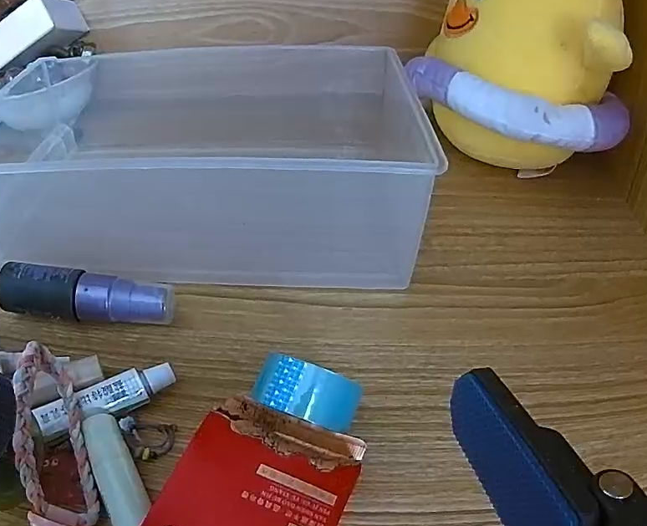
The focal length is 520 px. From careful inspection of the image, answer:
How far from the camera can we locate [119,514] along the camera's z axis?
153mm

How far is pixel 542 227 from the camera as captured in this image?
11.87 inches

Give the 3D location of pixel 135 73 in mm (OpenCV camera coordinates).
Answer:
(-129, -133, 325)

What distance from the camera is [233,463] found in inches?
6.00

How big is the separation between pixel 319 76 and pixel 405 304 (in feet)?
0.57

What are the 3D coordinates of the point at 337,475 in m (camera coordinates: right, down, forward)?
(0.006, 0.068, 0.156)

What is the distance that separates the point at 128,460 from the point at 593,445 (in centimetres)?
18.7

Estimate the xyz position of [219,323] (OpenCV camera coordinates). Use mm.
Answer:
(-48, 29, 238)

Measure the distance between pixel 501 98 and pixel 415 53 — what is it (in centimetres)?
17.9

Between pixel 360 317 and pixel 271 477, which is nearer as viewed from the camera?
pixel 271 477

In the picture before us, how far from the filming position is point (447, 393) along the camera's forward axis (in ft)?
0.70

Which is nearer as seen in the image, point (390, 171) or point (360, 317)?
point (390, 171)

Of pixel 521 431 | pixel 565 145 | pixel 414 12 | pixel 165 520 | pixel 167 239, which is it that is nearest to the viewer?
pixel 521 431

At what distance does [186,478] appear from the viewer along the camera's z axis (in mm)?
148

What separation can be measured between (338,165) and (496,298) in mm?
112

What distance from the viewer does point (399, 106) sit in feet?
0.93

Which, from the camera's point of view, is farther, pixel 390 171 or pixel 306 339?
pixel 306 339

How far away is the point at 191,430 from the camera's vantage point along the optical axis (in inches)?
7.63

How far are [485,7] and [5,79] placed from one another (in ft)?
1.19

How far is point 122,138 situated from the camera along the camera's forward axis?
357 mm

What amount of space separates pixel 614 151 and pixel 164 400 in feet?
1.14

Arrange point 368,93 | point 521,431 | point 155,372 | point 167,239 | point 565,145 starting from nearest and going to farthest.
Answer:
1. point 521,431
2. point 155,372
3. point 167,239
4. point 565,145
5. point 368,93

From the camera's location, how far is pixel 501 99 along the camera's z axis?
264 mm
